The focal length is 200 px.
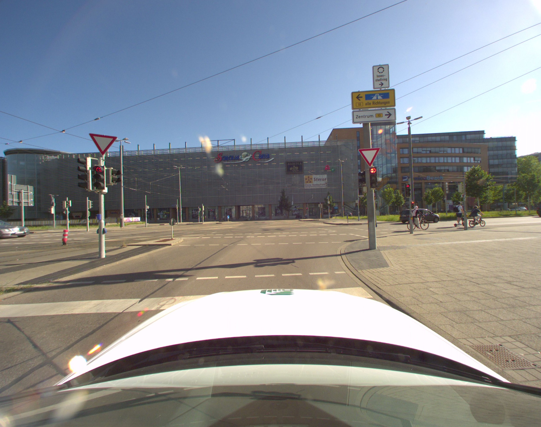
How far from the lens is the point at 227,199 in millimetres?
63631

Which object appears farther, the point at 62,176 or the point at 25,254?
the point at 62,176

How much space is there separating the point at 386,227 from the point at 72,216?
94.3m

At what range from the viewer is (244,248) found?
29.1 ft

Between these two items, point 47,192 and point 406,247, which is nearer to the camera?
point 406,247

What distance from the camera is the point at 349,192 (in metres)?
63.6

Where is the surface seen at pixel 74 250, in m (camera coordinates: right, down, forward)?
(-8.81, 1.67, 8.94)

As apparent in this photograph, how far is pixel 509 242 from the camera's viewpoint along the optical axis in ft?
25.1

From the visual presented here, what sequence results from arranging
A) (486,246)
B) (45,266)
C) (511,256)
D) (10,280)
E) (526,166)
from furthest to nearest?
(526,166), (486,246), (45,266), (511,256), (10,280)

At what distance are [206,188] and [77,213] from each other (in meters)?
47.3

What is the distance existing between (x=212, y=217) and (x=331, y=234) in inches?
2202

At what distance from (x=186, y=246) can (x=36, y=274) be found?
472 cm

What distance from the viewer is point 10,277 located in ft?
16.1

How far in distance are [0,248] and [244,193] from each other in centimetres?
5364

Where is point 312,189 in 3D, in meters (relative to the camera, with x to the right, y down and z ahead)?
(11.60, -6.90, 62.12)

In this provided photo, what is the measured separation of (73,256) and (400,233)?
16.4 metres

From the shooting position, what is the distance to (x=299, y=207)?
62953mm

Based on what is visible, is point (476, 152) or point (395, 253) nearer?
point (395, 253)

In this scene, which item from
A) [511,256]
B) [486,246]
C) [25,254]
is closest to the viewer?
[511,256]

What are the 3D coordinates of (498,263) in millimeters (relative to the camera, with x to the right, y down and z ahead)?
(5548, 1241, 5000)

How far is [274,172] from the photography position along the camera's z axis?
6279cm

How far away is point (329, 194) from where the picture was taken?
54.3 m

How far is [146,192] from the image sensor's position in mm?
65208
